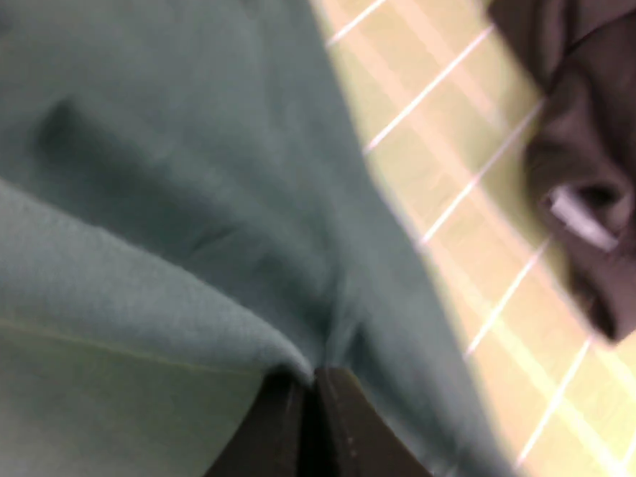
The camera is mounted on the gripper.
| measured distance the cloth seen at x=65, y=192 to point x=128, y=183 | 2.2 centimeters |
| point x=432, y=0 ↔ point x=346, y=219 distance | 14.9 centimeters |
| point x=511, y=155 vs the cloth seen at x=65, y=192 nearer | the cloth seen at x=65, y=192 |
